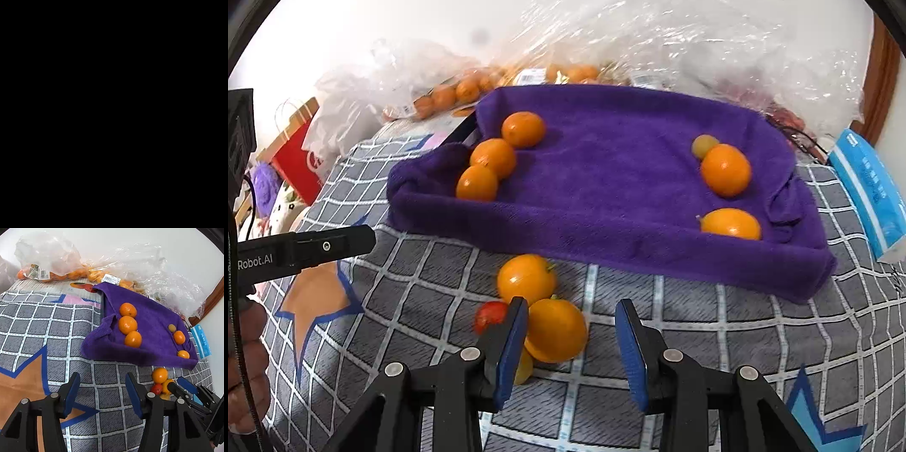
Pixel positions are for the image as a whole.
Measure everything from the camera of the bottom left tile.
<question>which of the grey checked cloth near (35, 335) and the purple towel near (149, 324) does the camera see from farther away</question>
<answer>purple towel</answer>
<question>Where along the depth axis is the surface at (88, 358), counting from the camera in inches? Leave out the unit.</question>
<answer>6.3</answer>
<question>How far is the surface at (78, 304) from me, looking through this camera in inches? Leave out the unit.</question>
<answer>8.8</answer>
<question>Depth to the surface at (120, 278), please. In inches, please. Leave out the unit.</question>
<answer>12.5</answer>
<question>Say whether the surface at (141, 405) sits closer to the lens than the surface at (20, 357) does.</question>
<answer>yes</answer>
